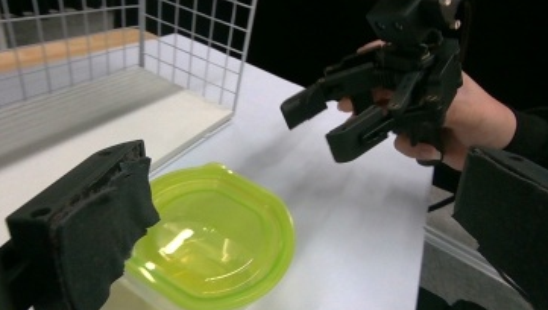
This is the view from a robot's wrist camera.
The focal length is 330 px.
Q: Is it the case that the surface at (x=492, y=63) is closer to the camera than the lid near (x=208, y=248)?
A: No.
Q: distance camera the surface at (x=75, y=239)
No need to be exact. Answer in a sentence.
A: The z-distance from the camera to the surface at (x=75, y=239) is 6 cm.
Q: If you measured from the camera, how much farther would the surface at (x=292, y=8) be than the surface at (x=459, y=161)? No need to be exact. Answer in a sentence.
A: The surface at (x=292, y=8) is more remote from the camera than the surface at (x=459, y=161) by 56 cm.
Q: Distance of the surface at (x=125, y=84) from the lens? No need to be exact. Answer in a sentence.
A: Measured from the camera, the surface at (x=125, y=84) is 40 cm away.
Q: Of the surface at (x=196, y=251) and the surface at (x=277, y=88), which has the smaller depth? Answer in a sentence.
A: Of the surface at (x=196, y=251) and the surface at (x=277, y=88), the camera is closer to the surface at (x=196, y=251).
Q: So how far is the surface at (x=277, y=88) from the lid near (x=208, y=248)? No need to be exact. Answer in a sentence.
A: The surface at (x=277, y=88) and the lid near (x=208, y=248) sit about 37 cm from each other.
Q: Estimate, in the real 3D scene, the distance from the surface at (x=292, y=8) to the surface at (x=196, y=251). No need to be exact. Answer in a sentence.
A: The vector from the surface at (x=292, y=8) to the surface at (x=196, y=251) has a length of 79 cm.
Q: Estimate the true distance between the surface at (x=75, y=239) and the surface at (x=492, y=63). No need to be exact. Answer in a sentence.
A: In the real scene, the surface at (x=75, y=239) and the surface at (x=492, y=63) are separated by 93 cm, point to point.
